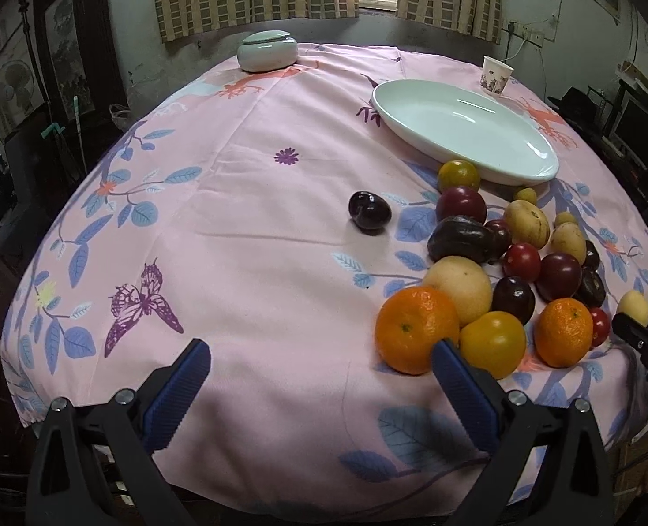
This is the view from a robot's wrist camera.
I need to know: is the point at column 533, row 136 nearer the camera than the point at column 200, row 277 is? Nope
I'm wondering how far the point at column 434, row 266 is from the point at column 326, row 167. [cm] About 14.3 cm
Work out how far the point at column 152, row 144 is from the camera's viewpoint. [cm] About 28.3 cm
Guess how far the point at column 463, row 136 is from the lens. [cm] About 28.3 cm
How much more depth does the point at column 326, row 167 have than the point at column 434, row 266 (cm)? About 8.9 cm
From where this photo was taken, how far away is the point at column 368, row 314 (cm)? About 15.8 cm
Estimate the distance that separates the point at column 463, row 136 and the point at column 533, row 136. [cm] About 13.2 cm
